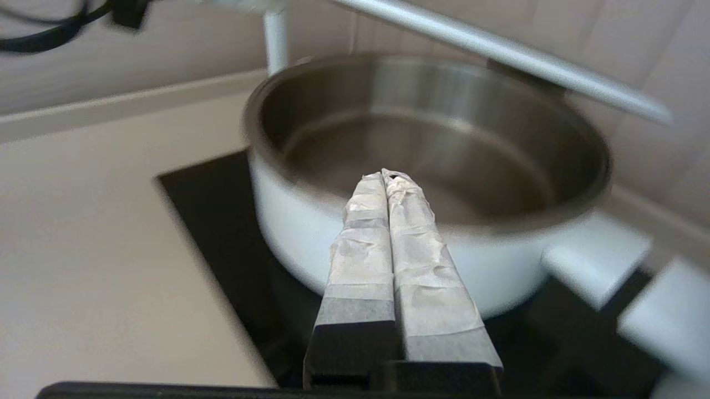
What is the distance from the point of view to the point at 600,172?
268 millimetres

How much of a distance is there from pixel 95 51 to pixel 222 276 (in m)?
0.430

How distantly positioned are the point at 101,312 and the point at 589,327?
396 mm

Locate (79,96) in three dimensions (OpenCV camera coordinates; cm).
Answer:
(-41.1, -15.6, 52.3)

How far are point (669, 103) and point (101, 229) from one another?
584 millimetres

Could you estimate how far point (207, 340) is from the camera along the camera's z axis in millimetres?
269

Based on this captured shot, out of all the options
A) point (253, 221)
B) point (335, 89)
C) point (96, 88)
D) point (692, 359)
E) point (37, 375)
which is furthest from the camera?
point (96, 88)

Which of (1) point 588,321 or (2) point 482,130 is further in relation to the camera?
(2) point 482,130

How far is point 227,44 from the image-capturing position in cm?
60.2

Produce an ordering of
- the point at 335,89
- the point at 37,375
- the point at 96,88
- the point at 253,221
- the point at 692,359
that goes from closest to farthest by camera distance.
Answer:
the point at 692,359, the point at 37,375, the point at 253,221, the point at 335,89, the point at 96,88

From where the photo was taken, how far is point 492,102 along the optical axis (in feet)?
1.349

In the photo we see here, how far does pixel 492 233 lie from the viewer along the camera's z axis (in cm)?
20.9

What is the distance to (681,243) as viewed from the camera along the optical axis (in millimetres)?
352

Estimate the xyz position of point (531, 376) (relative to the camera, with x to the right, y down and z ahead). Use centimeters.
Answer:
(12.8, 12.9, 26.0)

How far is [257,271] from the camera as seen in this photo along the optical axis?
0.321 metres

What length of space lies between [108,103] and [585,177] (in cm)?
59.7

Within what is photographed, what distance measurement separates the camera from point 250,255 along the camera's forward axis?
33.5 centimetres

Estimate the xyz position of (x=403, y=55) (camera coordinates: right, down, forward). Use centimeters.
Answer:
(5.8, -18.2, 44.4)

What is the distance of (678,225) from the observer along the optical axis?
14.30 inches

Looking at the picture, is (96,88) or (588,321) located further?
(96,88)

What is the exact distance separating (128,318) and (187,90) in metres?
0.397

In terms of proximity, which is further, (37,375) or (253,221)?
(253,221)

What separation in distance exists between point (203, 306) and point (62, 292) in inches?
4.71
